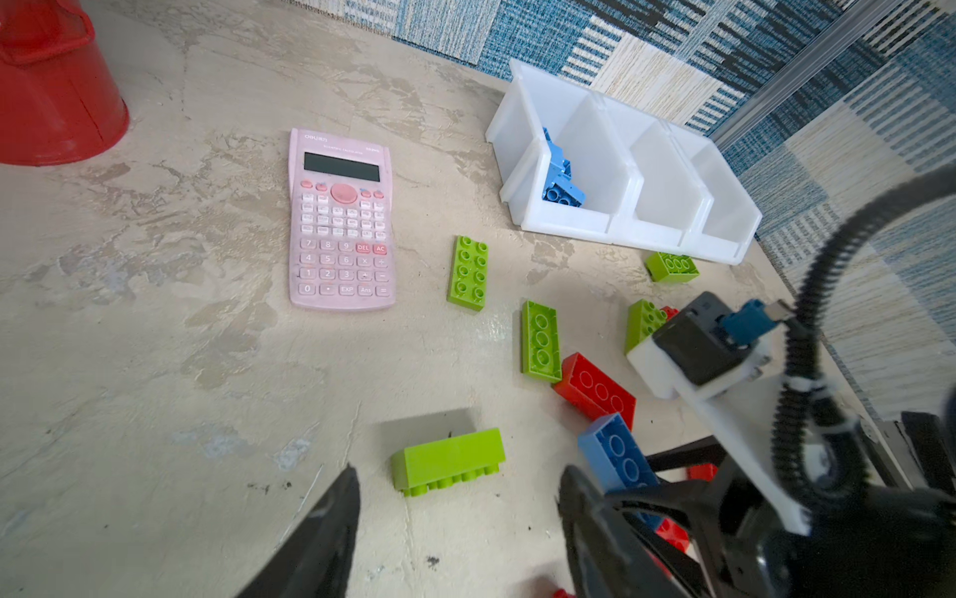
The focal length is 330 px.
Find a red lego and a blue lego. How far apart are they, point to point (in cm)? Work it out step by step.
Red lego: pixel (585, 384), depth ≈ 27.7 cm
Blue lego: pixel (605, 443), depth ≈ 23.8 cm
Difference across the image ≈ 2.8 cm
Depth difference = 27.7 - 23.8 = 3.9 cm
Total distance = √(difference across the image² + depth difference²) = √(2.8² + 3.9²) = 4.8 cm
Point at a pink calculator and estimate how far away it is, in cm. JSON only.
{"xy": [340, 171], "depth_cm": 28.2}
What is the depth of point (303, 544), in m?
0.068
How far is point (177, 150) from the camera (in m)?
0.252
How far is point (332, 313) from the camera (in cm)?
24.0
